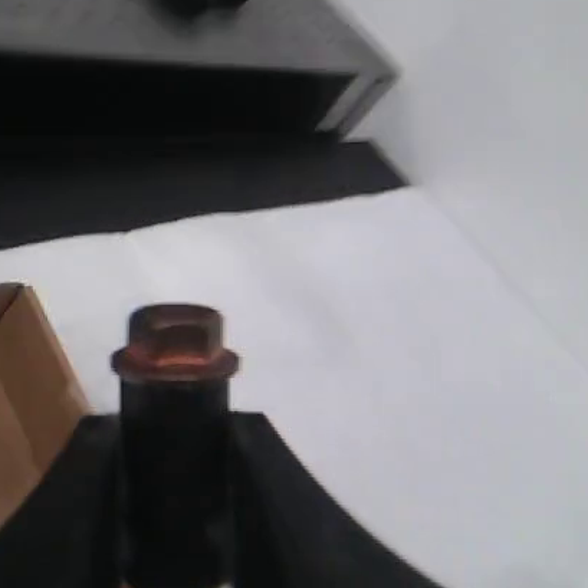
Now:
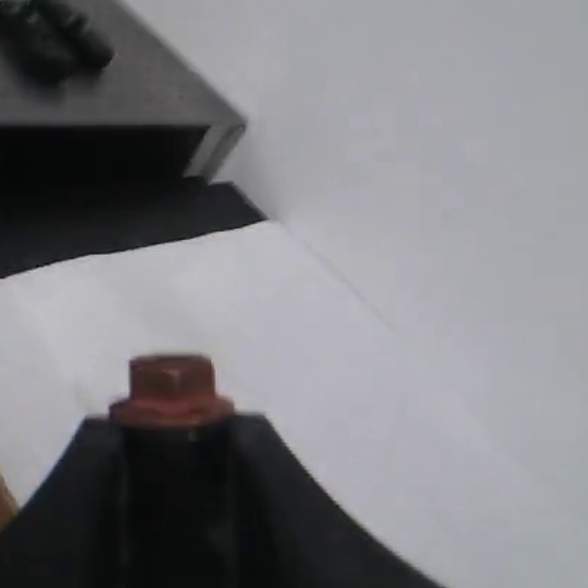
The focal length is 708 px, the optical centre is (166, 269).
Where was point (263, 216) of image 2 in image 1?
[405, 180]
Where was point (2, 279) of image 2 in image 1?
[123, 233]
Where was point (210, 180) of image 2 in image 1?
[346, 137]
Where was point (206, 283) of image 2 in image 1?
[338, 254]
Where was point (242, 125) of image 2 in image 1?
[391, 77]
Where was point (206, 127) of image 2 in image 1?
[350, 76]
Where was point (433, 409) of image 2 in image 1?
[586, 421]
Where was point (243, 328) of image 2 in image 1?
[377, 309]
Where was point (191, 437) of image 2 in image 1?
moved
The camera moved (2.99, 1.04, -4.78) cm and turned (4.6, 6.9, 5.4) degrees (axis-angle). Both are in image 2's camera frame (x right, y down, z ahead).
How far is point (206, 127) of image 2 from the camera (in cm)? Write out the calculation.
Same point in image 1: (350, 76)
Lens distortion: small
With the camera's turn undone = (350, 76) rotated by (-4.6, -6.9, -5.4) degrees = (243, 128)
Shift in x = 243 - 206 = 37 px
Pixels from centre = 243 - 166 = 77 px
Depth = (focal length × move right - pixels from centre × move ahead) / shift = (708 × 2.99 - 77 × (-4.78)) / 37 = (2116.92 - (-368.06)) / 37 = 2484.98 / 37 = 67.2 cm
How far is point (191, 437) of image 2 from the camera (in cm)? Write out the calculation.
Same point in image 1: it moved, so can't triangulate
Depth ≈ 10.7 cm
